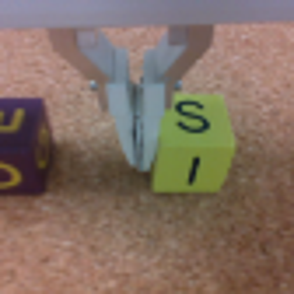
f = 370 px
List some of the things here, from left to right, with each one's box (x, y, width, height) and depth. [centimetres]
1. purple letter cube: [0, 98, 52, 98], 15.9 cm
2. yellow-green letter cube: [150, 94, 84, 98], 15.3 cm

